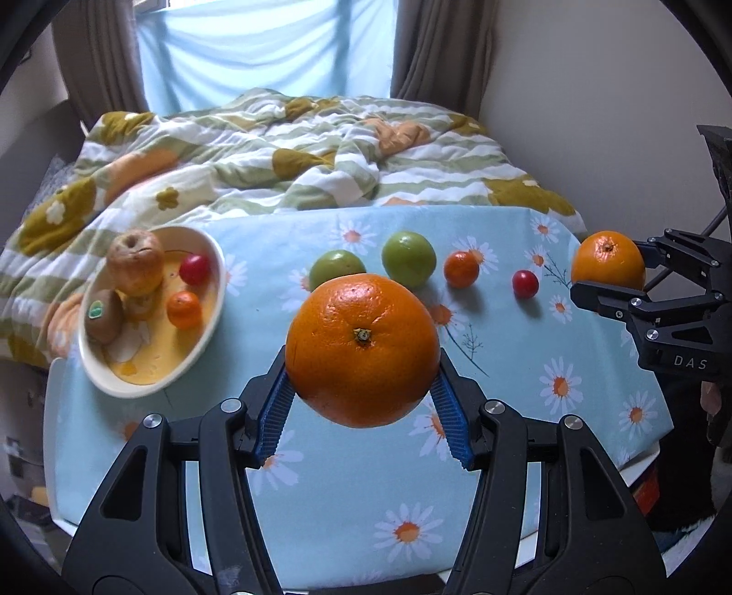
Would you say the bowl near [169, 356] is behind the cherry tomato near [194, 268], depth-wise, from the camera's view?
No
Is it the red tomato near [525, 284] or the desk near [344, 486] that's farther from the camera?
red tomato
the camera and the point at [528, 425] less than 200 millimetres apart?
Yes
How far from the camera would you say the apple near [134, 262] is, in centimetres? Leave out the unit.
20.3
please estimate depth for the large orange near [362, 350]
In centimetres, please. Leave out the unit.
8.3
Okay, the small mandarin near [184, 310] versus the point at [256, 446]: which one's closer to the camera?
point at [256, 446]
